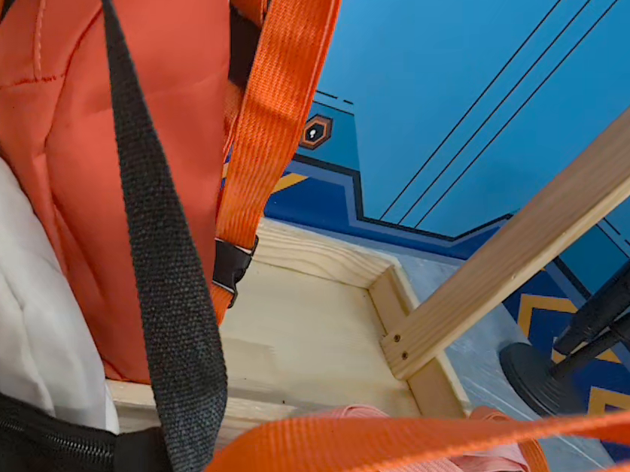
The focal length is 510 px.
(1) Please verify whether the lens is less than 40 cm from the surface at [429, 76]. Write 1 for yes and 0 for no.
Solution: 0
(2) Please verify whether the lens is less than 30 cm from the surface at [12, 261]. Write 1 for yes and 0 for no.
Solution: 1
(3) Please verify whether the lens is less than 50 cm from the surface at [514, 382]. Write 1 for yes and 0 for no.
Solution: 0
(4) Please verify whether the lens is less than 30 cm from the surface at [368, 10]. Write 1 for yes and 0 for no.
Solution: 0
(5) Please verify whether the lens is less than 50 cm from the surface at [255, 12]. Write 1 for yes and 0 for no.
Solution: 1
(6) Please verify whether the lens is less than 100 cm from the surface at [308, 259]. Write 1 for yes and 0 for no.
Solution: 1
